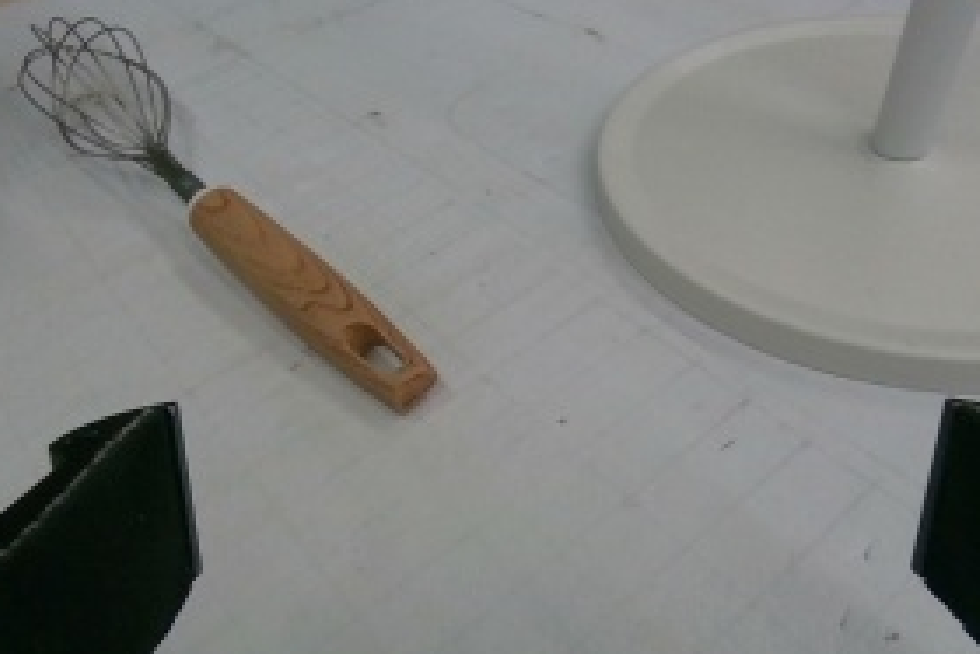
If the whisk were picked up and set down right beside the wooden handle, would it have moved mostly away from the camera or toward the camera? toward the camera
If you cropped inward from the left edge of this photo, which would be cut off first, the whisk or the wooden handle? the whisk
Suppose an object were set at the exact midpoint of the whisk and the wooden handle. Would it show up right of the whisk in the image? yes
